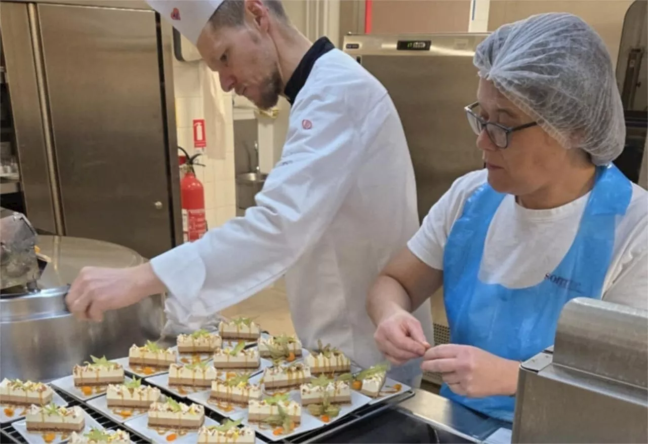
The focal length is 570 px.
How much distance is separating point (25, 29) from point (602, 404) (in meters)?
2.71

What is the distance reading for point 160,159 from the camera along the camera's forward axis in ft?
9.93

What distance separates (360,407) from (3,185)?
2134 millimetres

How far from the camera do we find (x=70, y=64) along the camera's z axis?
261 cm

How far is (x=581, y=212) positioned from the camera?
106 cm

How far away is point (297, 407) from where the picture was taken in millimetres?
1060

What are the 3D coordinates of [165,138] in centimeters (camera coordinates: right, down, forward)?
(-84, -44, 301)

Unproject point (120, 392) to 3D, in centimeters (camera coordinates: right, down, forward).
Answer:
(-39, 33, 110)

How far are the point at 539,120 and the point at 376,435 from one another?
0.63 m

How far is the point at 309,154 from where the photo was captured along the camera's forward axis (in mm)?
1178

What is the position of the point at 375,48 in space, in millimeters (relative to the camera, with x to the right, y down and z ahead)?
(294, -992, 3248)

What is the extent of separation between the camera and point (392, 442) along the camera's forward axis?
3.28 ft

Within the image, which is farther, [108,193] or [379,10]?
[379,10]

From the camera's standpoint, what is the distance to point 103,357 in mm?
1306

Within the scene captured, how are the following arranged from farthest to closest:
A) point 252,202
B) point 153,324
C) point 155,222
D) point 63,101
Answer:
point 252,202
point 155,222
point 63,101
point 153,324

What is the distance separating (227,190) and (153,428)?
9.48 feet

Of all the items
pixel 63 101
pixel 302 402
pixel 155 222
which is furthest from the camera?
pixel 155 222

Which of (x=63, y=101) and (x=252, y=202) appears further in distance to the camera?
(x=252, y=202)

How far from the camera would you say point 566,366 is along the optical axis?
382mm

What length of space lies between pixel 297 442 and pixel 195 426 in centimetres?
19

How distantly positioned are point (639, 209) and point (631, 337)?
0.77m

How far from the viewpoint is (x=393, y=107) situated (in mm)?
1349

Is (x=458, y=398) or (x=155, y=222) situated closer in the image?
(x=458, y=398)
